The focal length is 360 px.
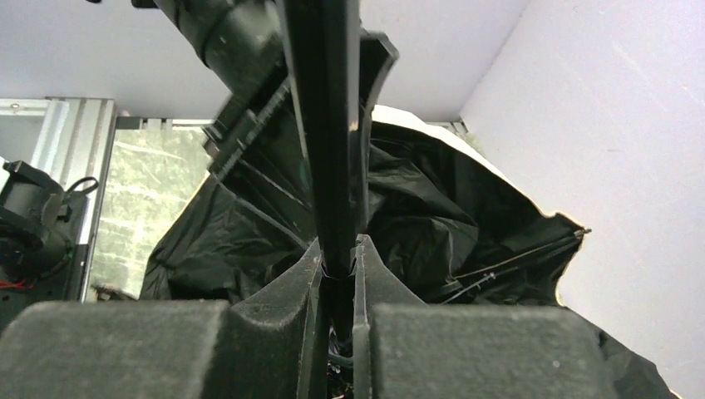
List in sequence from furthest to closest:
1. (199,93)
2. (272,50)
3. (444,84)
(444,84), (199,93), (272,50)

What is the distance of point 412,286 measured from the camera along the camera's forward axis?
0.30 m

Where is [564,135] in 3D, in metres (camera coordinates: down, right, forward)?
(-0.105, 0.348, 0.609)

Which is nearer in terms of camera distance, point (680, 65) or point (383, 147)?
point (383, 147)

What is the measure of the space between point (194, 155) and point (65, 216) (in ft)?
0.64

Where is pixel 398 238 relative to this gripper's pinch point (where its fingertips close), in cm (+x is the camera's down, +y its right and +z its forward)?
(1.6, 4.0, 16.2)

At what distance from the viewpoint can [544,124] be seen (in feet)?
2.11

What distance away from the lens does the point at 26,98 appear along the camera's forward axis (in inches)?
22.88

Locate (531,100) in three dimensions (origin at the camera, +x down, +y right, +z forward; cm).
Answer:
(-18.0, 32.1, 66.8)

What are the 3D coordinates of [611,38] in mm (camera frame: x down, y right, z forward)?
(-233, 370, 523)

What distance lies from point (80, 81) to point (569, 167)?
0.82 m

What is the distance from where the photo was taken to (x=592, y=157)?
0.56 meters

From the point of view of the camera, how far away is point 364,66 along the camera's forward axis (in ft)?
0.69

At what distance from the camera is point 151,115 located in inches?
25.99

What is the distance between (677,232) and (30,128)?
0.94 m

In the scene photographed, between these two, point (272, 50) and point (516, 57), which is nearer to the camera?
point (272, 50)

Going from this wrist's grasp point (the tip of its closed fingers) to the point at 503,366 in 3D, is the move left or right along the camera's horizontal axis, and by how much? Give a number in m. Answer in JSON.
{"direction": "right", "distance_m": 0.018}

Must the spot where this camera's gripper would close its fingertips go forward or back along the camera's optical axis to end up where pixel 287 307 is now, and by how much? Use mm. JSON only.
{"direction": "back", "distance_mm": 73}

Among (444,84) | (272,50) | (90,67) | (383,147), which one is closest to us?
(272,50)

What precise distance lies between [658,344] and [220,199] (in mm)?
596

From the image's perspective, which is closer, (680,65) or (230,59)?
(230,59)

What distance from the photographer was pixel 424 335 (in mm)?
33

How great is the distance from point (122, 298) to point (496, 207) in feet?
1.53

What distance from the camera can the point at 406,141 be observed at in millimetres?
314

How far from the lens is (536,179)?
0.67m

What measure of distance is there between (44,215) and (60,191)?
3.5cm

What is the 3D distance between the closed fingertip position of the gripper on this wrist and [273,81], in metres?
0.09
